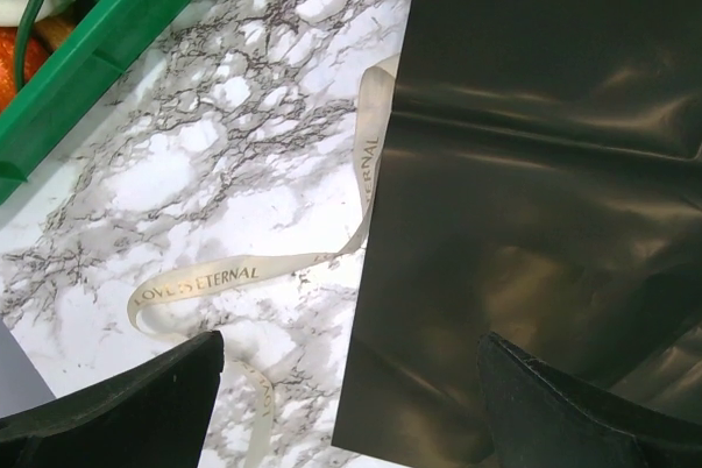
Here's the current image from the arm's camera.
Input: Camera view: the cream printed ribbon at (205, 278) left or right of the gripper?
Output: left
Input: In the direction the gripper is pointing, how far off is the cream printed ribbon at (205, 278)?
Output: 15.6 cm
